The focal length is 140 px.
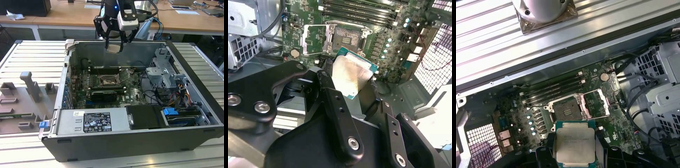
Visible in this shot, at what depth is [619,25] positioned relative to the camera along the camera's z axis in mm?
370

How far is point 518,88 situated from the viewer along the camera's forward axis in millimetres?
327

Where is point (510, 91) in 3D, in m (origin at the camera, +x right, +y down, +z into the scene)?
(-0.135, 0.015, 0.334)

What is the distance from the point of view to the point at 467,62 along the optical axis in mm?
375

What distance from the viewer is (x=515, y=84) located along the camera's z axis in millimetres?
295

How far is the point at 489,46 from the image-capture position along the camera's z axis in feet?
1.246

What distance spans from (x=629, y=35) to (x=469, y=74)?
0.398m

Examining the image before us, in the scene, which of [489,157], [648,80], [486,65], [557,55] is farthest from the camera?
[486,65]

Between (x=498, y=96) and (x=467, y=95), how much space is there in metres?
0.115

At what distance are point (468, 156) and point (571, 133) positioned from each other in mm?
166

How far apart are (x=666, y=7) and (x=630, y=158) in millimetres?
429

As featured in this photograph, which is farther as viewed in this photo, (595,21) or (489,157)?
(595,21)

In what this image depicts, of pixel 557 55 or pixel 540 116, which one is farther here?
pixel 540 116

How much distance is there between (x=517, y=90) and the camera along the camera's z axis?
34.1 cm

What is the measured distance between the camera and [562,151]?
15.2 centimetres

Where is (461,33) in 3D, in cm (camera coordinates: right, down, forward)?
(-29.2, -14.5, 38.1)

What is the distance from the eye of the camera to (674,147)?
0.836 feet

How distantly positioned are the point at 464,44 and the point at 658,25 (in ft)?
1.486

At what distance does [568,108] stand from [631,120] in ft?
0.496

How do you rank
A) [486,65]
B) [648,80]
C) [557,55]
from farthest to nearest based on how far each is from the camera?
[486,65]
[648,80]
[557,55]

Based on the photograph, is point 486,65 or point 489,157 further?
point 486,65

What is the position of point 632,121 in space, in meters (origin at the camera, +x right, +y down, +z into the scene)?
(0.153, 0.085, 0.324)

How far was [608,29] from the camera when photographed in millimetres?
371
